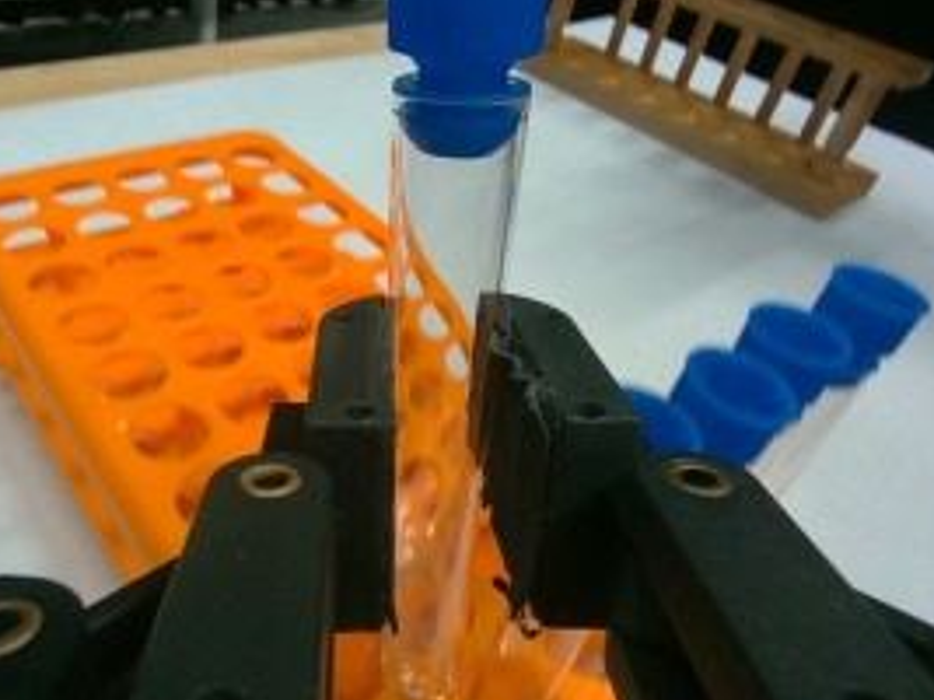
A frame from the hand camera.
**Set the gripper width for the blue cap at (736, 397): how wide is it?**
16 mm

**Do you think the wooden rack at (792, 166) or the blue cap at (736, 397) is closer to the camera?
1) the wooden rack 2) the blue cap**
2) the blue cap

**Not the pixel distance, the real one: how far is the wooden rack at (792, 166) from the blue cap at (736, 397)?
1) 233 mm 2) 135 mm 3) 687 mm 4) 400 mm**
4) 400 mm

